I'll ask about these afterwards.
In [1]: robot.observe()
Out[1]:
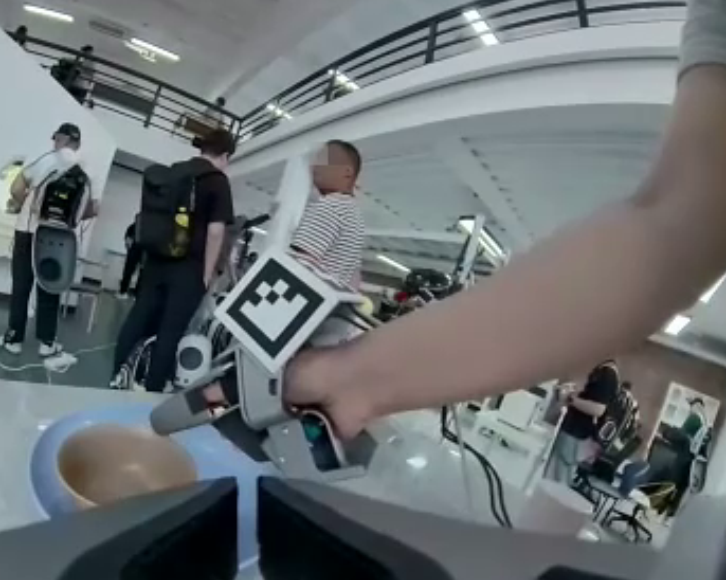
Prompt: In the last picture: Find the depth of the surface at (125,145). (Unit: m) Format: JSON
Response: {"result_m": 3.53}

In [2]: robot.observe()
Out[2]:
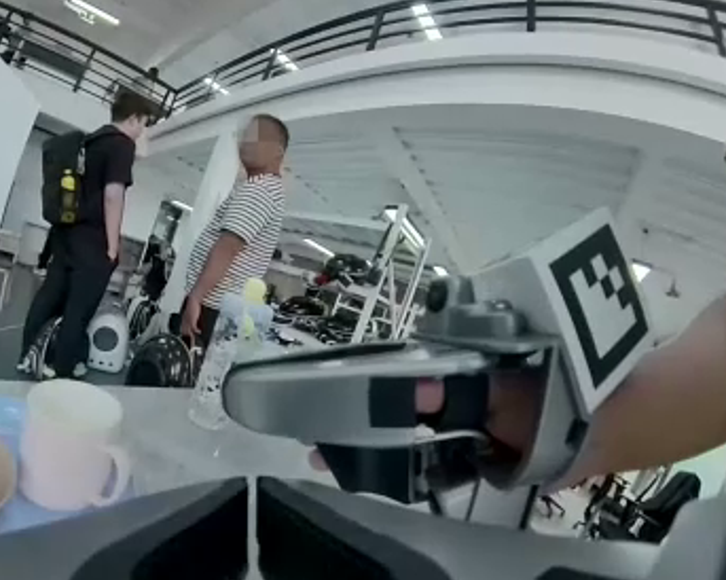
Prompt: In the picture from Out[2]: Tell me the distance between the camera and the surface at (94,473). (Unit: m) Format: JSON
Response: {"result_m": 0.17}

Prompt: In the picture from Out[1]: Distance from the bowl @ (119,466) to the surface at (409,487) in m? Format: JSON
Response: {"result_m": 0.41}

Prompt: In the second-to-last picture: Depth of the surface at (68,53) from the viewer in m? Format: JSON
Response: {"result_m": 3.00}

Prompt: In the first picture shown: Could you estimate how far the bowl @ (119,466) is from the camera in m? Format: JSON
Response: {"result_m": 0.21}

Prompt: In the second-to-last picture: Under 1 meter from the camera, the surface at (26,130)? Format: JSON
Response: {"result": false}

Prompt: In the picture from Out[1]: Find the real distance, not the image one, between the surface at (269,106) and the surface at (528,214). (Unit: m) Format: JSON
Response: {"result_m": 4.05}

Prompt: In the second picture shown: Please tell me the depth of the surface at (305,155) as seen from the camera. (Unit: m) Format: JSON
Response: {"result_m": 3.80}

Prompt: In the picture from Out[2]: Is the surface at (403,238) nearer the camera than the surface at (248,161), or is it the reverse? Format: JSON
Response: {"result": "surface at (248,161)"}

